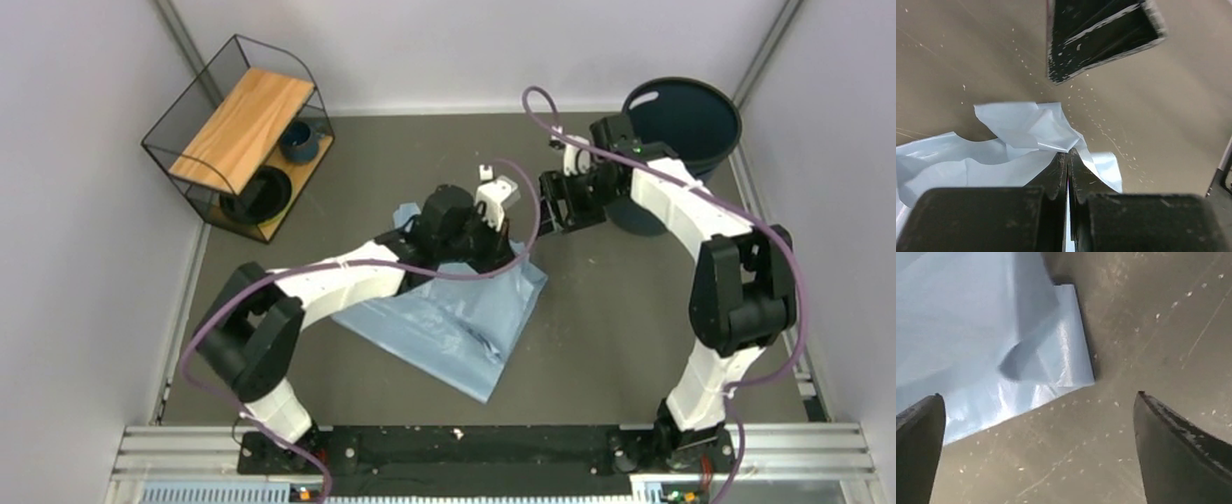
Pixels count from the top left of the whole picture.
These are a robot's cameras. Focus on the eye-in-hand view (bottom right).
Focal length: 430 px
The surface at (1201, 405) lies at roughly twenty-three centimetres from the camera.
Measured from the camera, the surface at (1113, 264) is twenty-two centimetres away.
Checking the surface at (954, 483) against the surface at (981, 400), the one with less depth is the surface at (981, 400).
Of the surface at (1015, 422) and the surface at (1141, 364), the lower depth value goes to the surface at (1141, 364).
